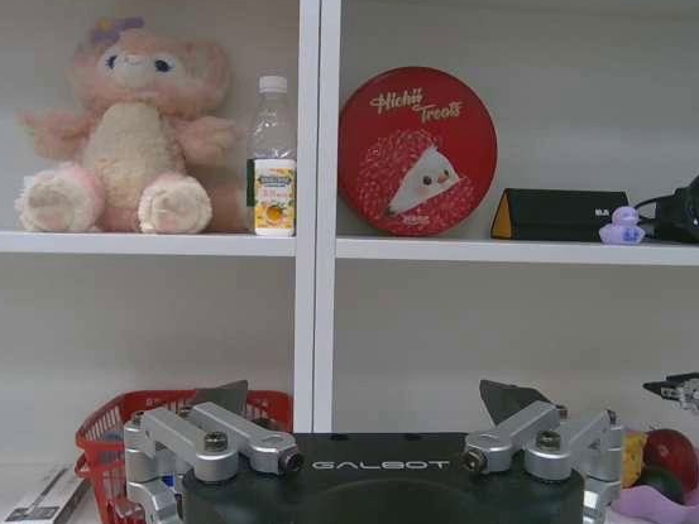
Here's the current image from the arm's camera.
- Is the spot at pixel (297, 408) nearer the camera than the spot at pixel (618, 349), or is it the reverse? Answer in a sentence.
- Of the spot at pixel (618, 349) and the spot at pixel (297, 408), the one nearer the lens is the spot at pixel (297, 408).
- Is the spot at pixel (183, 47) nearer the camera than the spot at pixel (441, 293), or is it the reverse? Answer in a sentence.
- Of the spot at pixel (441, 293) and the spot at pixel (183, 47), the one nearer the lens is the spot at pixel (183, 47).
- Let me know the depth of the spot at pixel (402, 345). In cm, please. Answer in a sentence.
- From the lens, the spot at pixel (402, 345) is about 74.4 cm away.
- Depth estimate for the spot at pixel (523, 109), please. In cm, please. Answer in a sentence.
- The spot at pixel (523, 109) appears at a camera distance of 72.6 cm.
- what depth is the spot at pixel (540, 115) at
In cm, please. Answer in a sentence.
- The estimated depth of the spot at pixel (540, 115) from the camera is 72.9 cm.
